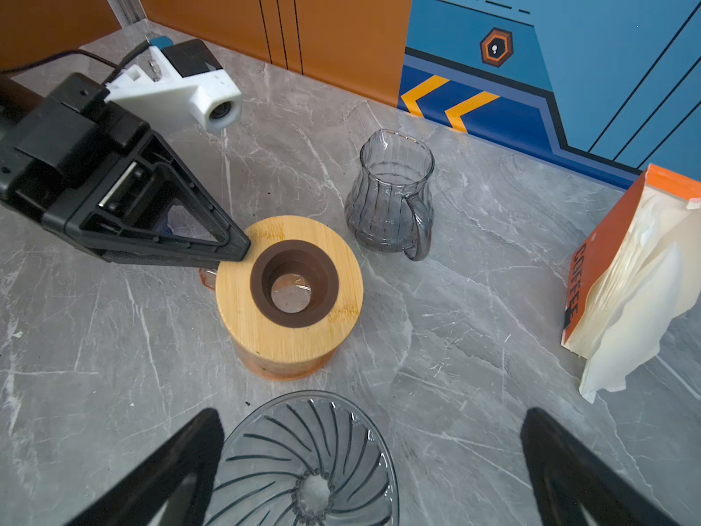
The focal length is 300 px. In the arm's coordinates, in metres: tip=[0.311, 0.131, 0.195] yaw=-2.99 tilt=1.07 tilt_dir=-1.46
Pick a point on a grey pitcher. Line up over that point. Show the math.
Grey pitcher: at (387, 201)
Going straight down, the gripper lands at: (361, 446)
Offset right in the picture ~ 0.022 m
Offset up in the picture ~ 0.200 m
Picture right, in the arm's axes = (cos(yaw), sin(yaw)) = (cos(-2.99), sin(-2.99)) = (-0.989, -0.151)
Picture up, in the arm's axes = (-sin(yaw), cos(yaw)) = (0.151, -0.989)
Move = offset right * picture right + offset up * picture up = 0.022 * (-0.989, -0.151) + 0.200 * (0.151, -0.989) = (0.008, -0.201) m
Goal = tip + move = (0.311, 0.131) + (0.008, -0.201) = (0.319, -0.070) m
Distance to move = sqrt(0.008**2 + (-0.201)**2) = 0.201 m
Lined up already (within 0.02 m)? 0.201 >= 0.02, so no
